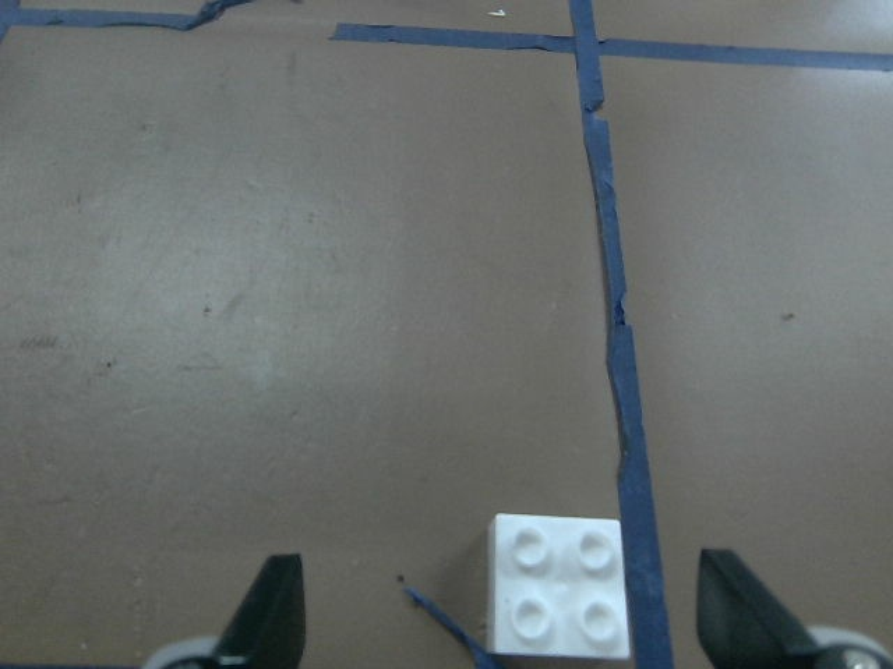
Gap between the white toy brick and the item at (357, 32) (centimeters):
19.6
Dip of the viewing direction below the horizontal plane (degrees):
64
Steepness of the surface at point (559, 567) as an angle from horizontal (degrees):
1
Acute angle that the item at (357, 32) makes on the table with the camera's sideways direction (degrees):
1
